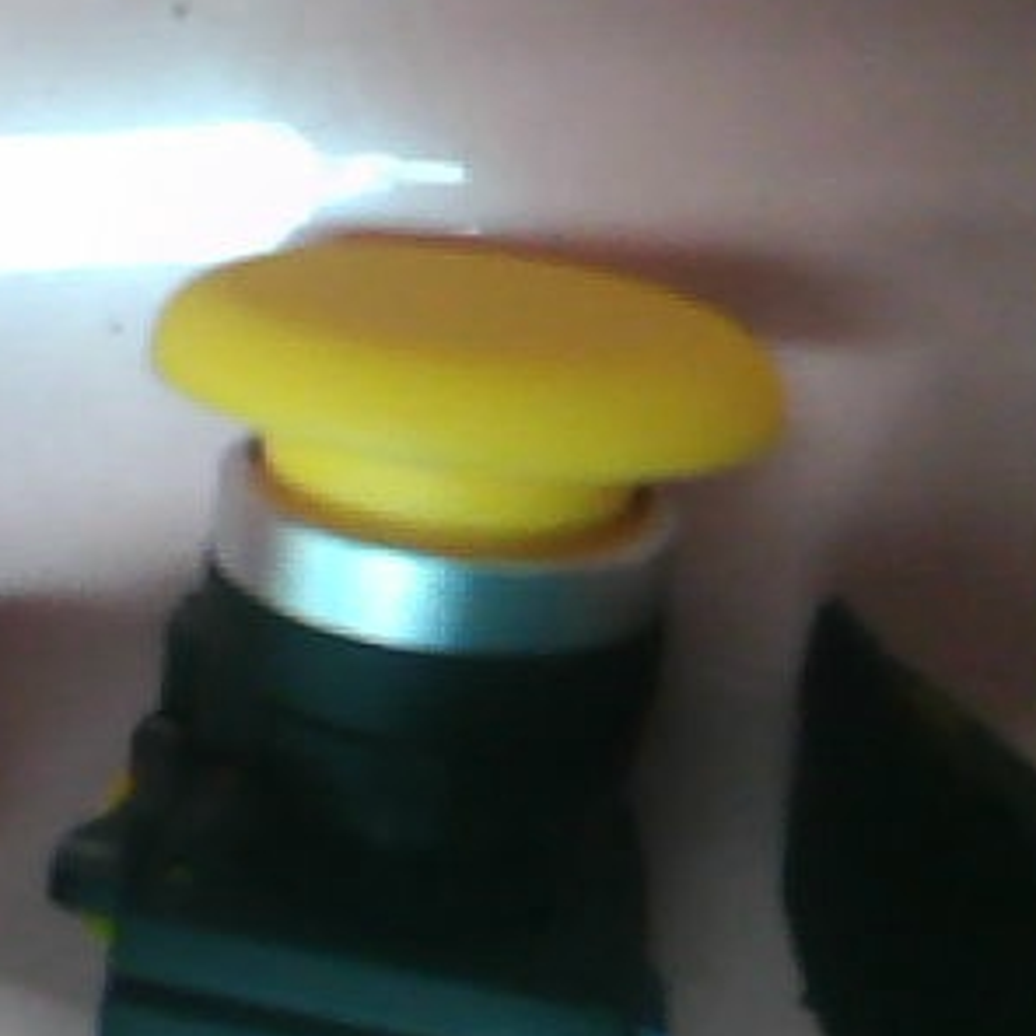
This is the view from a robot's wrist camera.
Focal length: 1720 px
**Question:** Do you know how wide the yellow cap is? Give it in cm.
**Answer:** 3.5 cm

